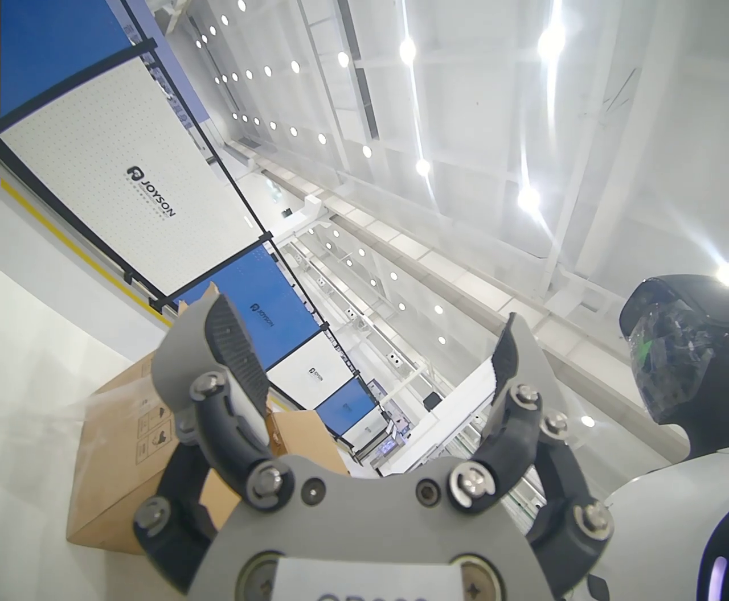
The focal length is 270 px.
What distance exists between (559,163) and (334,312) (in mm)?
6991

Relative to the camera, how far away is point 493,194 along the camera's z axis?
616.9 cm

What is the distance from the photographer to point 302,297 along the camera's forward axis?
10.661ft

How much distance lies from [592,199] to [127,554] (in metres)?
6.425

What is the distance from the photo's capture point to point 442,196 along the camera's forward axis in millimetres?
7220

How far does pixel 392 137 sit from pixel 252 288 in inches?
247.42

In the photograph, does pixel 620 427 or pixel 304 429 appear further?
pixel 620 427

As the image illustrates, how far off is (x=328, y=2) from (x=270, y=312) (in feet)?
23.595

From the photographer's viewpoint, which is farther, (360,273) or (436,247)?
(360,273)

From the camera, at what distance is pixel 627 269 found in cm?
484.9

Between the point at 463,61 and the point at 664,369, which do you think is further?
the point at 463,61

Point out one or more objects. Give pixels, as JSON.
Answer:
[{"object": "smooth white torso", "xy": [655, 511]}, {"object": "white label", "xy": [364, 581]}]

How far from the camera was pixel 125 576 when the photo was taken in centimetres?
27.7

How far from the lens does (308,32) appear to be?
21.096 feet

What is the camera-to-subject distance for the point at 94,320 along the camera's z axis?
4.936 feet

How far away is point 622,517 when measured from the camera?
0.853ft

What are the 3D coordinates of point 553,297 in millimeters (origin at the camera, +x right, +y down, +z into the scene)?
(4455, -74, 6603)

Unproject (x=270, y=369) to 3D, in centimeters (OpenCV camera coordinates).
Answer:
(-132.0, 89.3, 350.4)
